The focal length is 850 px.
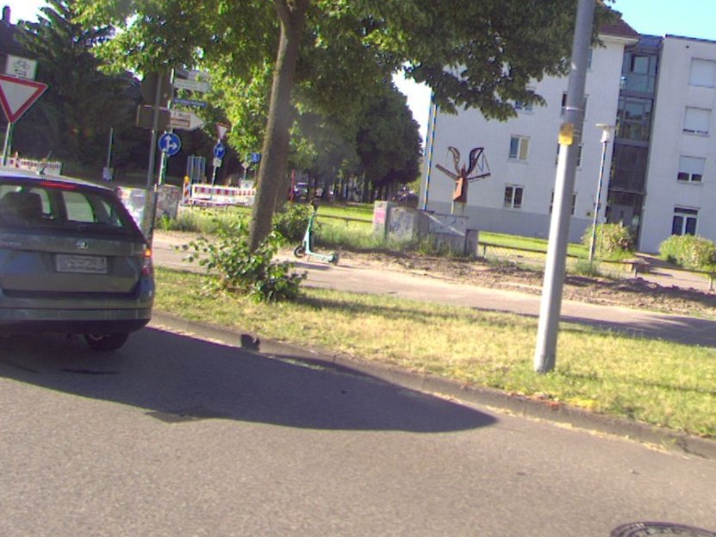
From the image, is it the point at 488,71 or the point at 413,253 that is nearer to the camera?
the point at 488,71

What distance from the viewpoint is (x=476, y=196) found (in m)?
47.7

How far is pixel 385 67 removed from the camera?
1541cm

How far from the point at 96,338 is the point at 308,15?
321 inches

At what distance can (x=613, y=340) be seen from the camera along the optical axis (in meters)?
10.8

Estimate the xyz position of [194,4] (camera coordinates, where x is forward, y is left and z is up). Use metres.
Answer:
(15.00, 2.71, 4.32)

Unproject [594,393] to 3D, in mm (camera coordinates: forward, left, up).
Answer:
(7216, -2067, -1058)

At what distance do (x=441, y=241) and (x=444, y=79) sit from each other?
44.6 ft

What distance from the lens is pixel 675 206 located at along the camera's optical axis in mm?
46551

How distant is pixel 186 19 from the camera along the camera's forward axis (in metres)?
13.6

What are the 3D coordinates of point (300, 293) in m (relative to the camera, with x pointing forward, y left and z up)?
(12.15, 0.75, -0.33)

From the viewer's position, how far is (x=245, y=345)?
8.80 metres

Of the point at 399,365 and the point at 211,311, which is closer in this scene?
the point at 399,365

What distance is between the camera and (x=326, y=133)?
932 inches

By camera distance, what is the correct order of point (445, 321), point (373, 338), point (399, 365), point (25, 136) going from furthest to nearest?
point (25, 136) > point (445, 321) > point (373, 338) > point (399, 365)

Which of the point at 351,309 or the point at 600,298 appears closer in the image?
the point at 351,309

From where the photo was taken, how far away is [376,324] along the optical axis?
410 inches

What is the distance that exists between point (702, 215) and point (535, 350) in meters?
40.9

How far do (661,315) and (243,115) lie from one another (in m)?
12.1

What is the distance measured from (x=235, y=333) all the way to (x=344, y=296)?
3.73 metres

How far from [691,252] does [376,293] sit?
27935 mm

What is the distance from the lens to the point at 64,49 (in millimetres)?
71750

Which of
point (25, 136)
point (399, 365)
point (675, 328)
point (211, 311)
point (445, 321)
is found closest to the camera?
point (399, 365)
